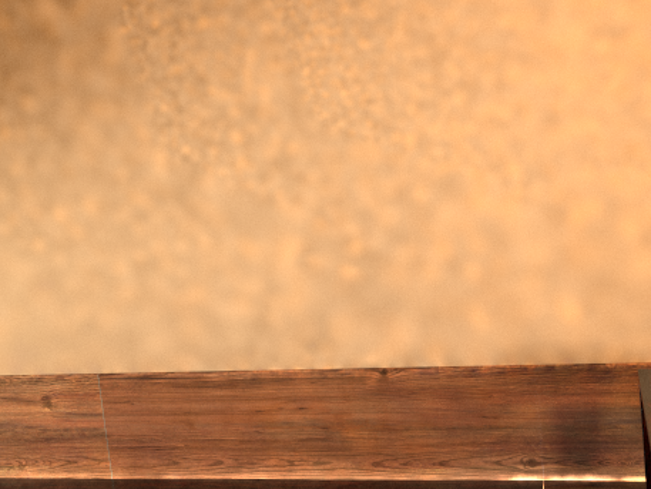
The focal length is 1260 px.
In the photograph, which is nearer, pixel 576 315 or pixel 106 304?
pixel 576 315

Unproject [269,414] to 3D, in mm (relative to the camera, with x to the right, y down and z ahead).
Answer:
(-157, 468, 3564)

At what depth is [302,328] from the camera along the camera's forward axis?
349cm

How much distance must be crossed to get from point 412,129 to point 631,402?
0.90 m

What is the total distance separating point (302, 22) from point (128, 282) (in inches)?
35.2

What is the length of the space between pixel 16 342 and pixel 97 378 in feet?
0.87

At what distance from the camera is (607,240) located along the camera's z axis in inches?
129

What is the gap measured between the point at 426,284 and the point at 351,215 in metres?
0.27

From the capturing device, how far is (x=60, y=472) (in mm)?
3734

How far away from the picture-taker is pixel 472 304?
3389 mm

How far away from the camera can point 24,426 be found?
3.71m

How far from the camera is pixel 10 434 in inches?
147

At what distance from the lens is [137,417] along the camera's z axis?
11.9 feet

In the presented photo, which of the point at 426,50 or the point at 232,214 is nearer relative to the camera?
the point at 426,50

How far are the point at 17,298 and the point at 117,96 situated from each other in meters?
0.68

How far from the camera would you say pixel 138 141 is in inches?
135

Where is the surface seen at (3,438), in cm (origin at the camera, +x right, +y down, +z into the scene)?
(-95, 57, 374)

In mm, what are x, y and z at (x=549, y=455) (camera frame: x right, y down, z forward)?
(581, 548, 3452)

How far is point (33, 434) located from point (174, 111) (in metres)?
1.07

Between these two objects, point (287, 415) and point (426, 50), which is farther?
point (287, 415)

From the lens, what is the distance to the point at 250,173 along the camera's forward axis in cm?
340
